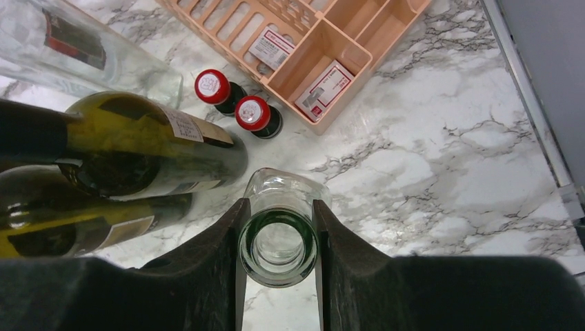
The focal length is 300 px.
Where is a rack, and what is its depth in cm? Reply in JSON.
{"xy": [350, 21], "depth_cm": 34.3}
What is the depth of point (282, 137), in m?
0.372
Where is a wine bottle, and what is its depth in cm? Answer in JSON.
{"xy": [59, 222], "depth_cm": 20.3}
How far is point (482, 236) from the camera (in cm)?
34.0
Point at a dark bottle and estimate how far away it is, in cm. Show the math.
Pixel: (218, 91)
Endpoints: (210, 103), (226, 78)
Apparent span = √((226 - 210)² + (103 - 78)²) = 30 px
True span ≈ 3.1 cm
Distance from the camera = focal length × true span / apparent span = 300 × 3.1 / 30 = 31.0 cm
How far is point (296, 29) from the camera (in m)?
0.359
